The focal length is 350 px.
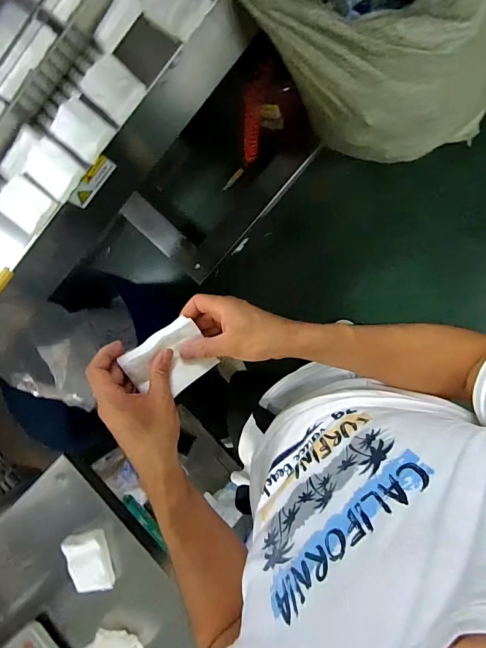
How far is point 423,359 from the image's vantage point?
1.359 ft

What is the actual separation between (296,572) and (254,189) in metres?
1.358

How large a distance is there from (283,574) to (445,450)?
156 millimetres

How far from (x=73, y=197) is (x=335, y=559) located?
2.198 ft

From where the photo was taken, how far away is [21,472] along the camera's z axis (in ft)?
4.029

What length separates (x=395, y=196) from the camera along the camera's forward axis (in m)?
1.403

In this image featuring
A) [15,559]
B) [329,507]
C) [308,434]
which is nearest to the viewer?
[329,507]

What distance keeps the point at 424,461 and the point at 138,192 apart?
1.307 meters

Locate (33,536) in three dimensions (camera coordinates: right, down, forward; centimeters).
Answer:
(-50.7, 51.4, 85.8)

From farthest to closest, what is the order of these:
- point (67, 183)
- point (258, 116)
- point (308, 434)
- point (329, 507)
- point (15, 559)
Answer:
point (258, 116), point (15, 559), point (67, 183), point (308, 434), point (329, 507)

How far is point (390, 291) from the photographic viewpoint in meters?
1.515

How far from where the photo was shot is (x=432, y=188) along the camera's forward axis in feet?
4.382

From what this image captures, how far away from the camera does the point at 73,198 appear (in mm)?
644

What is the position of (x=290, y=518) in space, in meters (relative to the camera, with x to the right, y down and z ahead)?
(0.043, 0.176, 0.322)

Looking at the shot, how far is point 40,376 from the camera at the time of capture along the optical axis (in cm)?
107.1

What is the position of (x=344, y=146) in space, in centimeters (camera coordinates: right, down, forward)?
(30.1, -52.5, 105.2)

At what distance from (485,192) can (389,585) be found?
58.37 inches

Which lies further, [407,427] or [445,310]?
[445,310]

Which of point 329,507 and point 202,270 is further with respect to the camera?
point 202,270

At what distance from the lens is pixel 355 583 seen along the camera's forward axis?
0.738ft

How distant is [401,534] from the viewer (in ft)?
0.749

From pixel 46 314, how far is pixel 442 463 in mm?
1100
